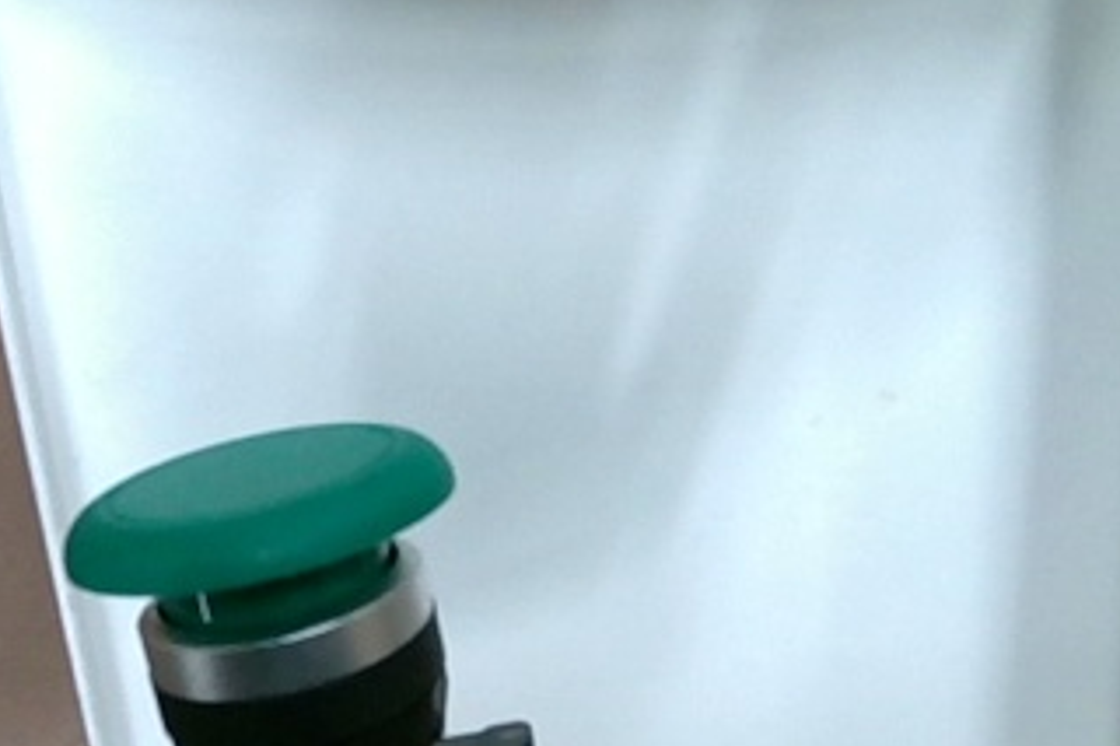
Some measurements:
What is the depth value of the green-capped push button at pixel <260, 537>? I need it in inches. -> 5.0 inches
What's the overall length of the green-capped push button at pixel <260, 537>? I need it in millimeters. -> 37 millimeters
